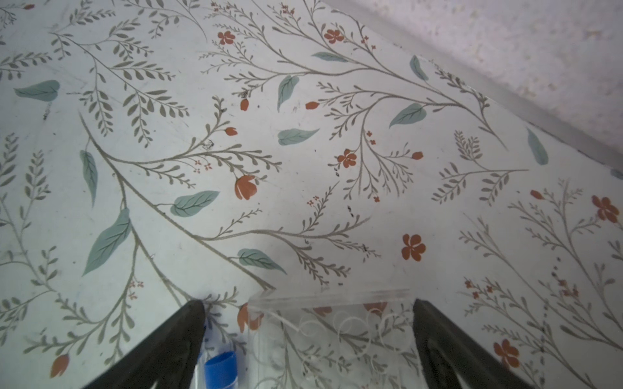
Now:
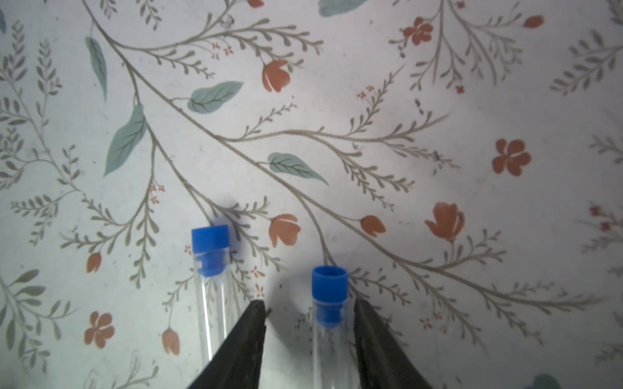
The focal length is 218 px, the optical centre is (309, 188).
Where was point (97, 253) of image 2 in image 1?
[65, 355]
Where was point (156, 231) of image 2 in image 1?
[131, 326]
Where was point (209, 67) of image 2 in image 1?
[191, 179]
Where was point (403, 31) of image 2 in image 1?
[337, 158]
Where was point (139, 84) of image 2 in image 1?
[127, 191]
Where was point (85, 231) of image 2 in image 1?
[54, 333]
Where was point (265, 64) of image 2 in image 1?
[237, 178]
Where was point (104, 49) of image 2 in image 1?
[97, 161]
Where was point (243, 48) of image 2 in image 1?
[220, 165]
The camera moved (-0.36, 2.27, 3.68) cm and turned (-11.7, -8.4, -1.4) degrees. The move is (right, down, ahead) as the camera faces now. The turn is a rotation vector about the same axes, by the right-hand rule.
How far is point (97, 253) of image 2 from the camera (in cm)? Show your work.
Same point in image 1: (65, 355)
Lens distortion: small, but non-square pixels can throw off triangulation
Depth by eye ≈ 11.4 cm
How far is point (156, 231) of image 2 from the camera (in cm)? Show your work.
Same point in image 1: (131, 326)
Lens distortion: small, but non-square pixels can throw off triangulation
Depth by eye ≈ 11.2 cm
